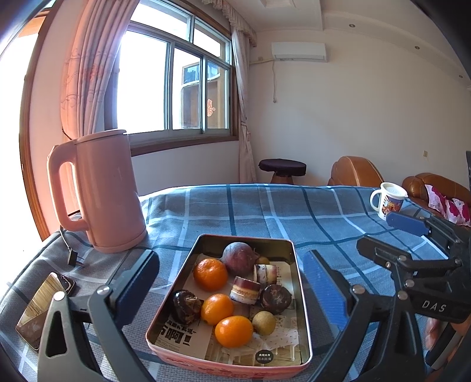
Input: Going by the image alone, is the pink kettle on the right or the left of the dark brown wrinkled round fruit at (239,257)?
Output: left
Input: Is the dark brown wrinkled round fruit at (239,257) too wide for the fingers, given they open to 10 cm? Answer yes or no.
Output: no
